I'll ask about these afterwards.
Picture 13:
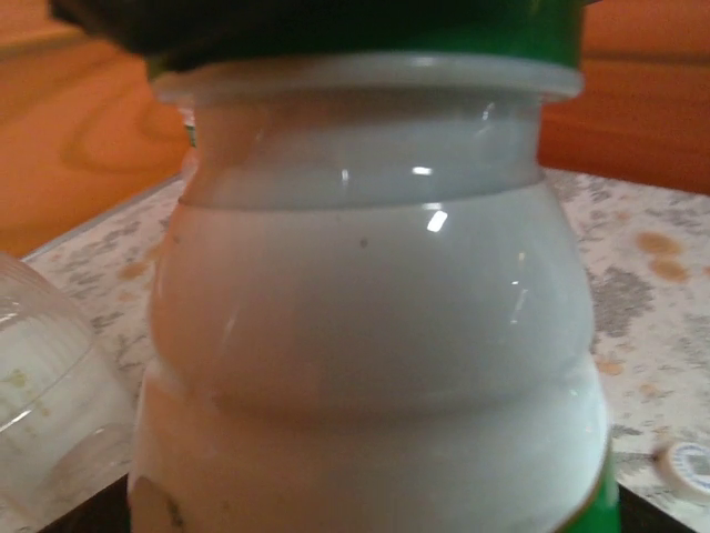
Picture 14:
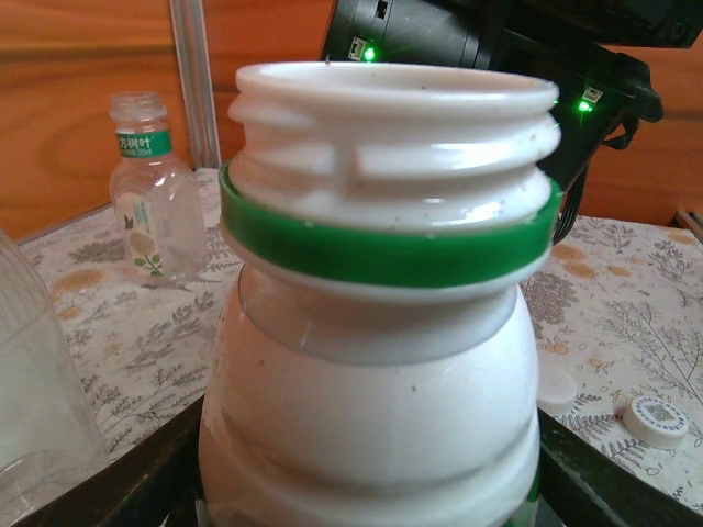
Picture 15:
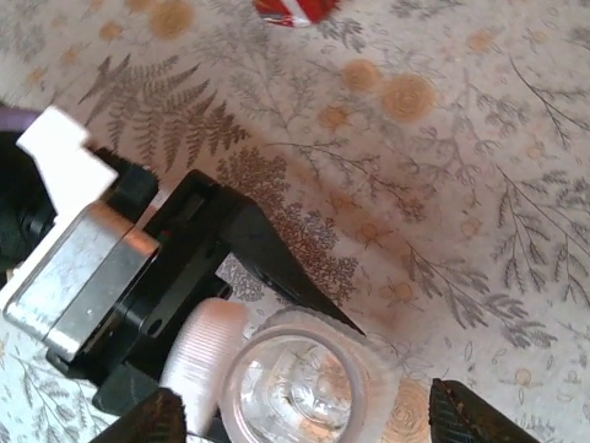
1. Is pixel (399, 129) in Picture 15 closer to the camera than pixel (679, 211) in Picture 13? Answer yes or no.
yes
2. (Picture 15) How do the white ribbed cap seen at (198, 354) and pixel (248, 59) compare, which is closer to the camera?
the white ribbed cap seen at (198, 354)
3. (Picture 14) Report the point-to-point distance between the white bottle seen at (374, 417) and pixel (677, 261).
51.8 centimetres
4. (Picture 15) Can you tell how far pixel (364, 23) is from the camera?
37.9 centimetres
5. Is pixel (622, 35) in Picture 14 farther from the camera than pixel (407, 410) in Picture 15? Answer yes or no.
no
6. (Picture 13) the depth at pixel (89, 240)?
47.6 centimetres
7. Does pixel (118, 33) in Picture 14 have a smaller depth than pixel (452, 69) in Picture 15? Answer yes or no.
no
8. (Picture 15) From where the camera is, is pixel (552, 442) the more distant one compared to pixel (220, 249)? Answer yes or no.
yes
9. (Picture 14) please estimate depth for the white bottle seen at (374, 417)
4.8 centimetres
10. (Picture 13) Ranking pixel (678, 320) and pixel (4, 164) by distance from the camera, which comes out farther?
pixel (4, 164)
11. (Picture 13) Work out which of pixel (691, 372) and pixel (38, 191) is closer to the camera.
pixel (691, 372)
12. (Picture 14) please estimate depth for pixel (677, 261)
44.2 centimetres
